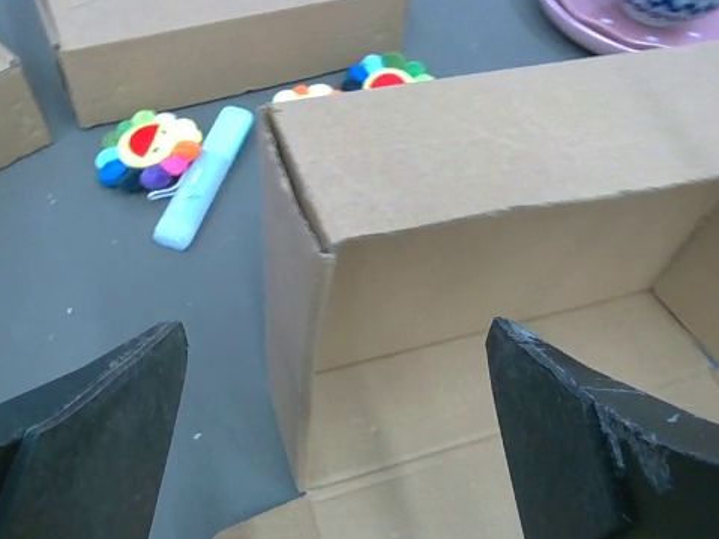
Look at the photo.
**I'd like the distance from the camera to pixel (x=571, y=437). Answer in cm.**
9.8 cm

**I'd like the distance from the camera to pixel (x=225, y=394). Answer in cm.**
31.1 cm

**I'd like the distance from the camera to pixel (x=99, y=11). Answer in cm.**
38.0 cm

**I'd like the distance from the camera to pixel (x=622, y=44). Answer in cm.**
49.3 cm

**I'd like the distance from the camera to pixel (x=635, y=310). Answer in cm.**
37.7 cm

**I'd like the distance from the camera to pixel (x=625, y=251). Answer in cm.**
33.5 cm

